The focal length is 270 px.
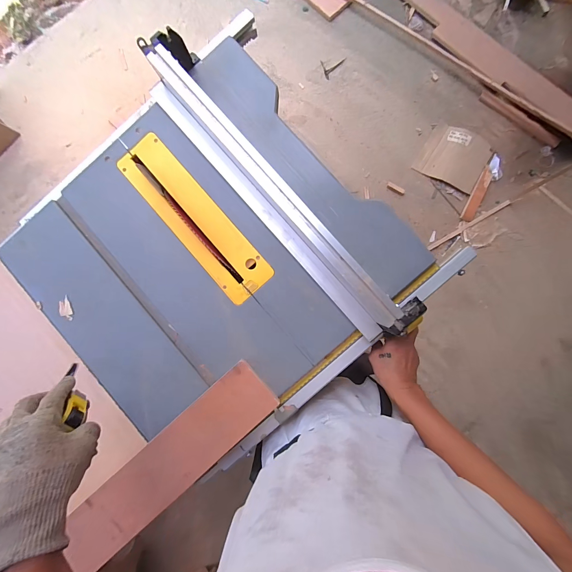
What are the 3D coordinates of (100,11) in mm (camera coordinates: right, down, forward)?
(-840, -1243, 1233)

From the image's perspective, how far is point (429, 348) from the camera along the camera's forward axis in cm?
120.2

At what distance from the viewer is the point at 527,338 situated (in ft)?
3.706

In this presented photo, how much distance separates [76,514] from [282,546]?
1.505ft

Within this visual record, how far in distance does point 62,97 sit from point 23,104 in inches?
7.63

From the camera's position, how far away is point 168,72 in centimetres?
41.4

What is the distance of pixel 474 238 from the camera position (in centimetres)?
118.0

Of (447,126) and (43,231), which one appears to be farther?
(447,126)

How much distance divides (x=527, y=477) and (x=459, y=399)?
0.384 metres

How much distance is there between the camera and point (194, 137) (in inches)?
18.85

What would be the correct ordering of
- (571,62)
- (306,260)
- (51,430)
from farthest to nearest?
1. (571,62)
2. (306,260)
3. (51,430)

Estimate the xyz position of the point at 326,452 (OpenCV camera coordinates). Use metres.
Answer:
(0.049, 0.201, 0.330)

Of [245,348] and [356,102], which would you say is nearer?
[245,348]

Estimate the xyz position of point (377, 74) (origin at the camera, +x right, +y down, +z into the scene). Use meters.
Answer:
(0.398, -0.923, 1.188)

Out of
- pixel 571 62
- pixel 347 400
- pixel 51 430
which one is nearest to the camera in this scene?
pixel 51 430

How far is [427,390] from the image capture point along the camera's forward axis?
1142mm

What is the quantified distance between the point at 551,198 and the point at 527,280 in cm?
32.7

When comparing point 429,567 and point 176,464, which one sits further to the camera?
point 176,464

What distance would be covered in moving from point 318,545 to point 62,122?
1765 millimetres

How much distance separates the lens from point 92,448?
0.322 meters

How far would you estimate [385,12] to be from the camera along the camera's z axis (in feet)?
3.824

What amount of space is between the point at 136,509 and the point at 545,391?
1.464 meters

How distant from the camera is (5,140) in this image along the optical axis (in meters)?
1.260
